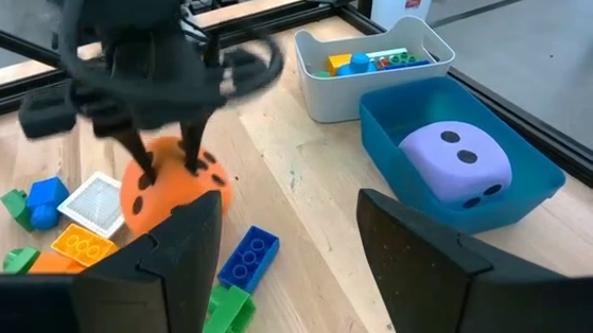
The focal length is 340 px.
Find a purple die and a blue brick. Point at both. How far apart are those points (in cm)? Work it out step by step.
Purple die: at (457, 157), depth ≈ 31.2 cm
Blue brick: at (243, 270), depth ≈ 32.5 cm
Gap in the image plane ≈ 22.6 cm
Depth gap = 32.5 − 31.2 = 1.3 cm
Straight-line distance = √(gap in the image plane² + depth gap²) = √(22.6² + 1.3²) = 22.6 cm
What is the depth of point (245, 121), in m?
0.509
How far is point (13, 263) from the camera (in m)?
0.339
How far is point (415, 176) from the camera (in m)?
0.323
